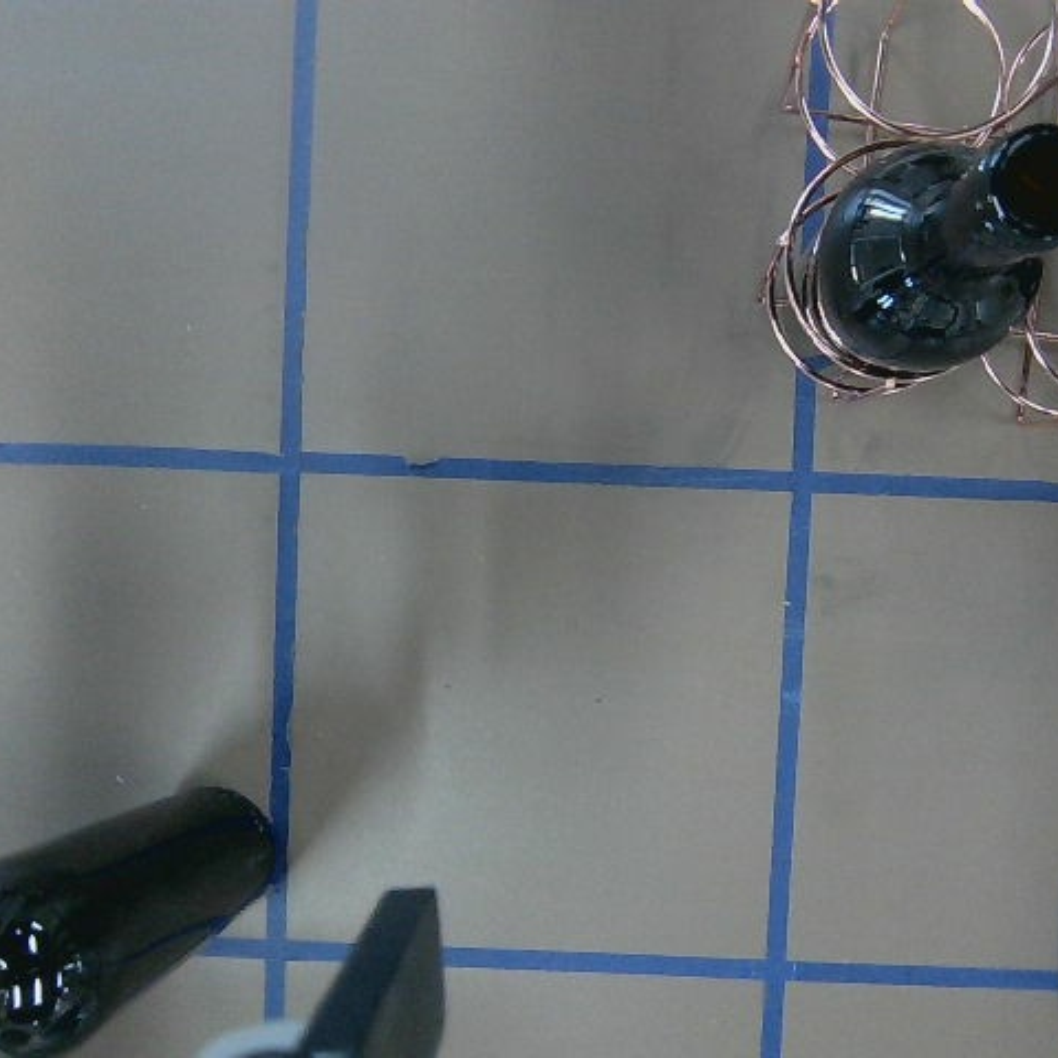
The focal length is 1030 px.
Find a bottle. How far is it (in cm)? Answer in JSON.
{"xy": [931, 243], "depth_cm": 29.1}
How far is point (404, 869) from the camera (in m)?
0.498
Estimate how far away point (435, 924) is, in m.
0.143
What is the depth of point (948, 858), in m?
0.497
